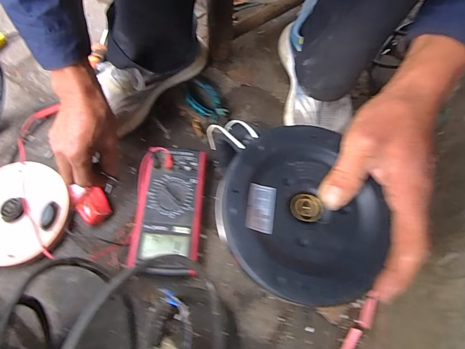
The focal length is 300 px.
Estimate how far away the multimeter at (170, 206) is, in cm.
43.5
